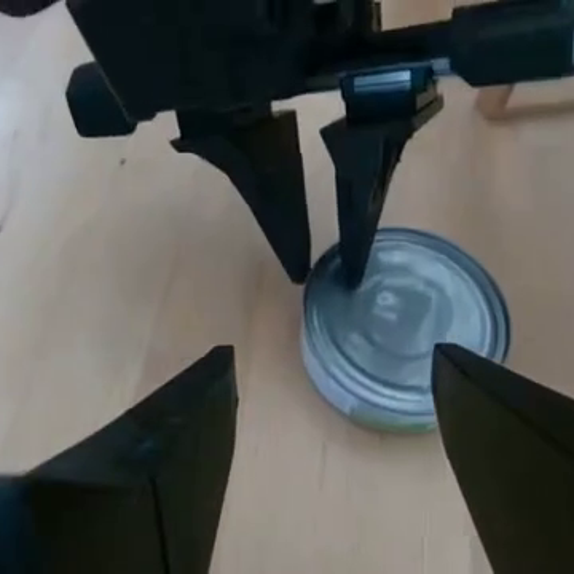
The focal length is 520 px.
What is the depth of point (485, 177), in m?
0.300
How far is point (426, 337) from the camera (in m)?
0.207
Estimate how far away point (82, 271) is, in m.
0.262
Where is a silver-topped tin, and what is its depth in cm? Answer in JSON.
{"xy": [428, 300], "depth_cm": 21.4}
